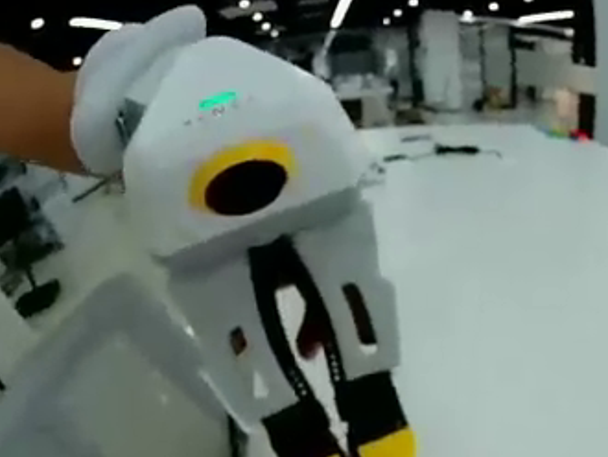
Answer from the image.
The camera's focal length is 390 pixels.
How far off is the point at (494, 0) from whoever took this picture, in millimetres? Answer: 4314
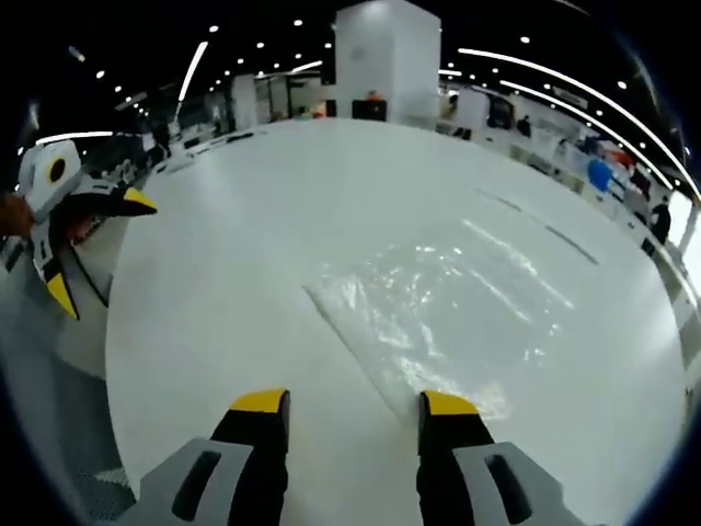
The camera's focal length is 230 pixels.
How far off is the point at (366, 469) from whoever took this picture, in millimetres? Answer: 93
